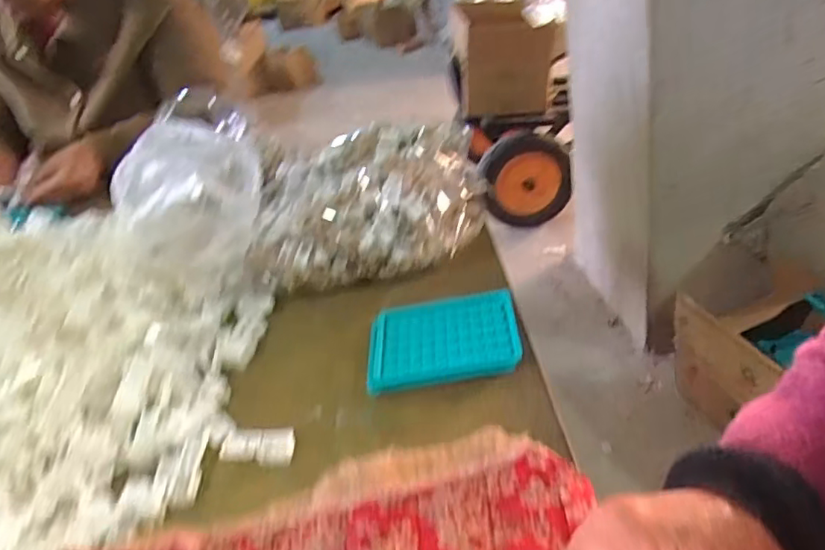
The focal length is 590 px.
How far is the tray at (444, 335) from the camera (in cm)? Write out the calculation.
Endpoints: (368, 355), (520, 331)
Physical size ≈ 14.4 cm
Size in pixels = √((520 - 368)² + (355 - 331)²) = 154 px
Distance from the camera = focal length × physical size / size in pixels = 590 × 14.4 / 154 = 55.2 cm
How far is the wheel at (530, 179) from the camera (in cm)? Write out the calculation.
Endpoints: (524, 130), (524, 227)
Physical size ≈ 31.1 cm
Size in pixels = 227 - 130 = 97 px
Distance from the camera = focal length × physical size / size in pixels = 590 × 31.1 / 97 = 189.2 cm
